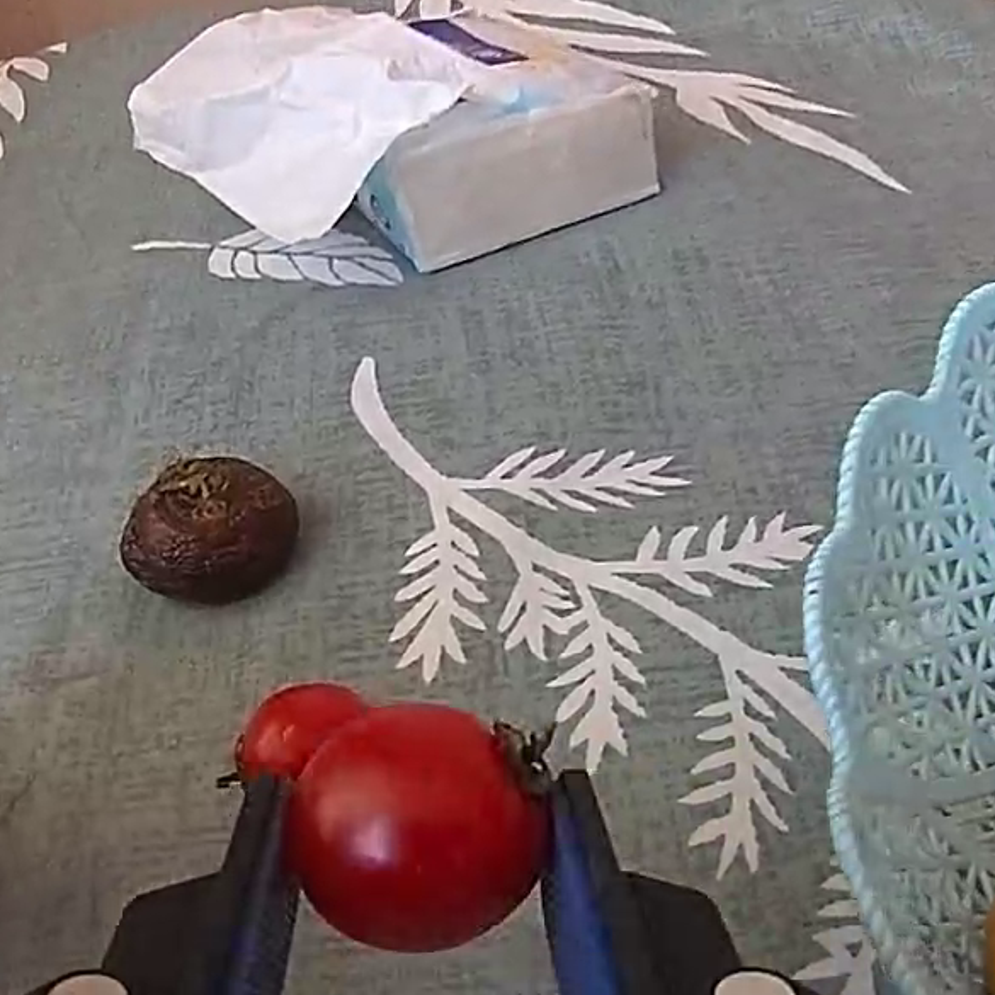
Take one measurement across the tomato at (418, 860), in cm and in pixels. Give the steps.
Actual size ≈ 2.9 cm
Edges: (418, 705), (418, 953)
Apparent size = 953 - 705 = 248 px
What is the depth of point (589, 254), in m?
0.309
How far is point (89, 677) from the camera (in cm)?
23.1
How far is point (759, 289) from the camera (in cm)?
28.8
